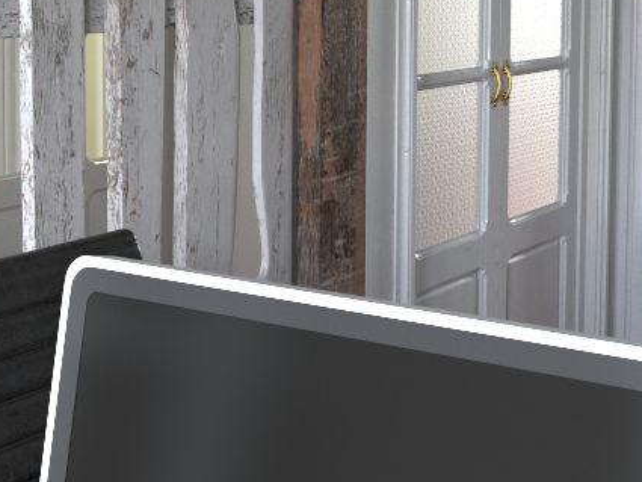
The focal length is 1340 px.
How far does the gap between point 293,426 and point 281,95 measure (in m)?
1.98

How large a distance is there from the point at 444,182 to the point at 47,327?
1.71 metres

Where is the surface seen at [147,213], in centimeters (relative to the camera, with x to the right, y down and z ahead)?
(-31, -5, 244)

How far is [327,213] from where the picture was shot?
2.84 m

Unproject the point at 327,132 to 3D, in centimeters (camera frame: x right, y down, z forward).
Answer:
(1, -23, 280)

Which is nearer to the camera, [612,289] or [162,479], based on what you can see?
[162,479]

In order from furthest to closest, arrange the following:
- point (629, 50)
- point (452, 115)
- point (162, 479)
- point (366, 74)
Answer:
1. point (629, 50)
2. point (452, 115)
3. point (366, 74)
4. point (162, 479)

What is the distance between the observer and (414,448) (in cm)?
75

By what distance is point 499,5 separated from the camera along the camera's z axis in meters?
3.46

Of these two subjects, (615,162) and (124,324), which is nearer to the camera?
(124,324)

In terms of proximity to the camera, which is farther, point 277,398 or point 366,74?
point 366,74

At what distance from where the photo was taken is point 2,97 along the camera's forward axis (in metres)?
5.23

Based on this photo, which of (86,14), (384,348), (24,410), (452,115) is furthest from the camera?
(452,115)

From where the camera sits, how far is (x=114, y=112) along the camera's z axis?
7.71ft

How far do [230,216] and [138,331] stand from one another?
179 centimetres

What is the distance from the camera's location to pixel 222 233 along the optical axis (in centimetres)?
263

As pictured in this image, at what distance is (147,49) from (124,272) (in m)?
1.57

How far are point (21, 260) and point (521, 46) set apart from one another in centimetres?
215

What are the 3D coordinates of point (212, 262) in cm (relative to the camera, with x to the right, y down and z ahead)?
(-21, 4, 261)

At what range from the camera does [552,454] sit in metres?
0.70

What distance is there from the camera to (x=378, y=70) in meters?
2.93

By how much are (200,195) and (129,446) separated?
5.62 feet

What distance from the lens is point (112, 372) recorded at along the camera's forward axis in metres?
0.87
